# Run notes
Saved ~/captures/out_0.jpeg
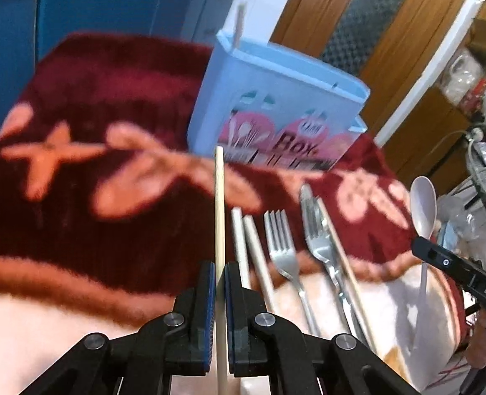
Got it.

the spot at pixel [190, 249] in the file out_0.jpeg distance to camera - 175 millimetres
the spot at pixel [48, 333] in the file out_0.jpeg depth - 100 millimetres
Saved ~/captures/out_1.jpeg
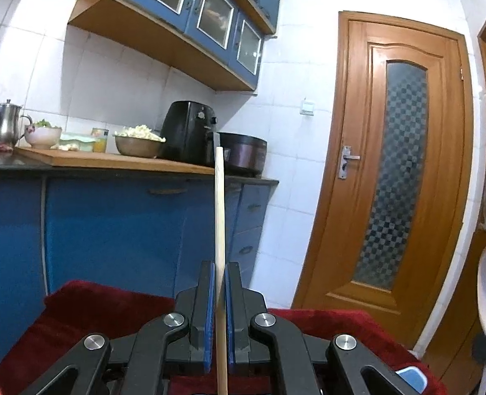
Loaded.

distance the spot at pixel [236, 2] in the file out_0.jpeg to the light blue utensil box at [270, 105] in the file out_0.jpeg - 1459 millimetres
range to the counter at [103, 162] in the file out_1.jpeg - 479 millimetres
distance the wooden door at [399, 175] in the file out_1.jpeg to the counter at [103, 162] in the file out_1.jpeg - 1349 millimetres
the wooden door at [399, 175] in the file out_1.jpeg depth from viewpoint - 1207 millimetres
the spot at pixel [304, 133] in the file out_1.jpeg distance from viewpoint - 1419 millimetres
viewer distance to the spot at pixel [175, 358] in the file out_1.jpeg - 63 millimetres
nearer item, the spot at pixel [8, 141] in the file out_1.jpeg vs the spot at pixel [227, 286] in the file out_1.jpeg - The spot at pixel [227, 286] in the file out_1.jpeg
